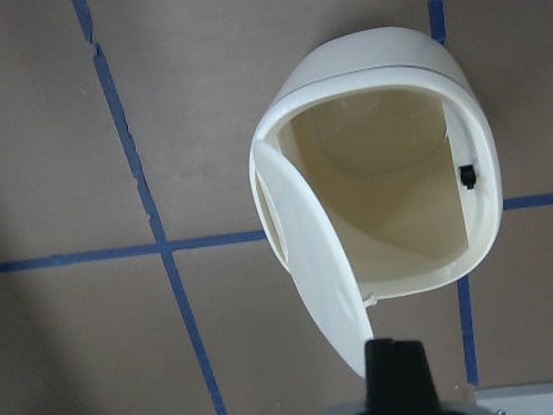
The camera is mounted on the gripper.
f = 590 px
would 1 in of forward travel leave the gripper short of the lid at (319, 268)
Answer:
Yes.
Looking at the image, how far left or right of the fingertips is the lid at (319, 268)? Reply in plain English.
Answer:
The arm's lateral step to align the jaws with the lid at (319, 268) is 2.5 cm to the left.
